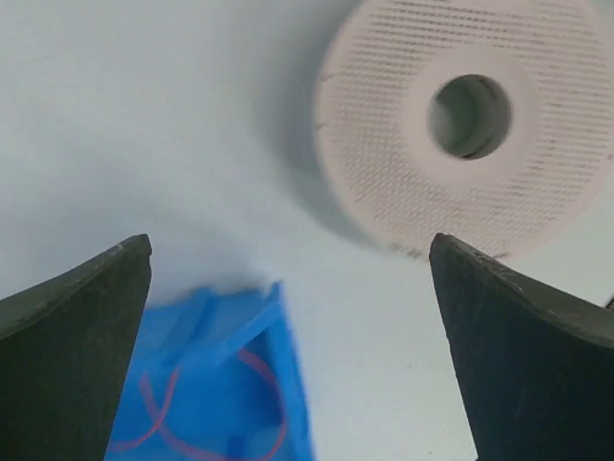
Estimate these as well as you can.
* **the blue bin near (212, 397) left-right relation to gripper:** Left.
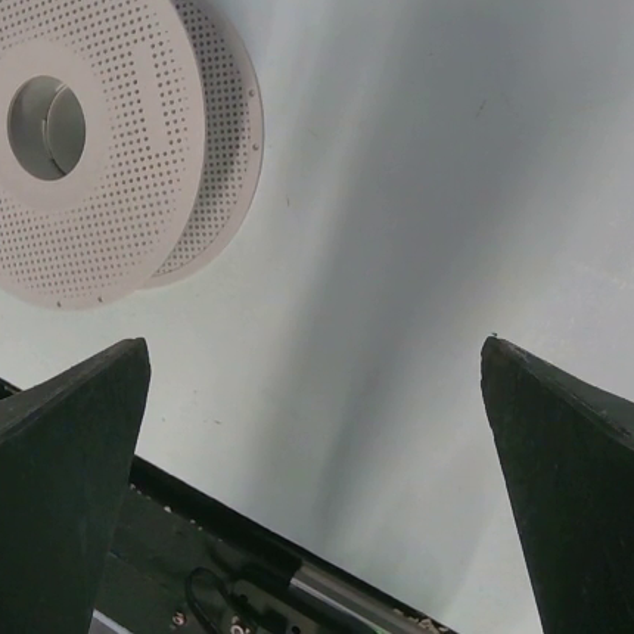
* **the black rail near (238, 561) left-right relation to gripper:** Left.
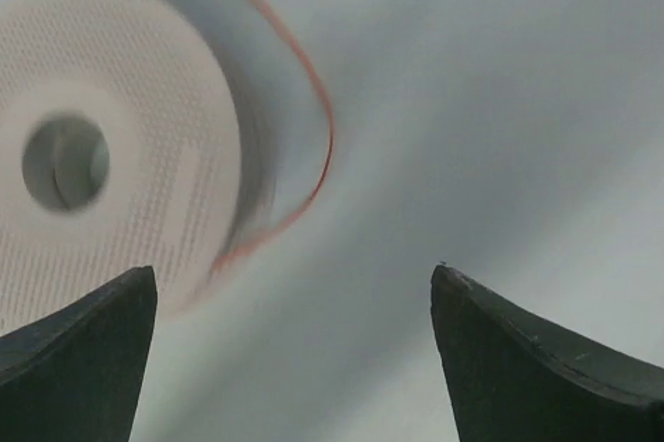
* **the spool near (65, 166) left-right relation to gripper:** Left.
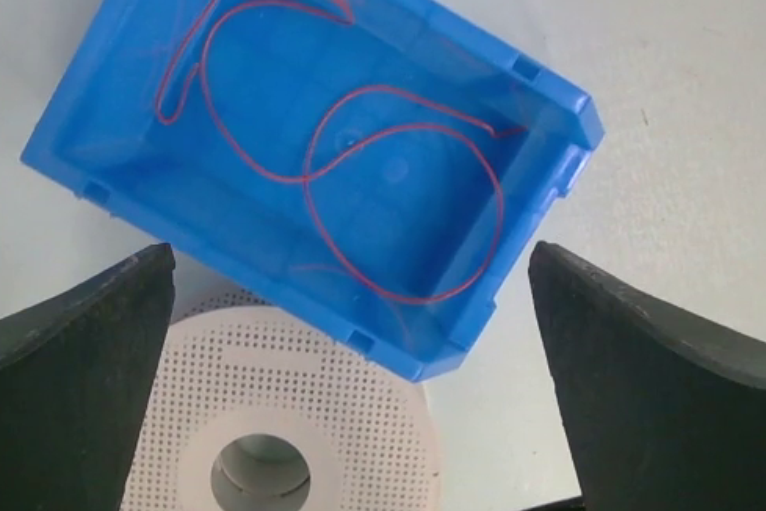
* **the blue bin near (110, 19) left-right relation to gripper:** Left.
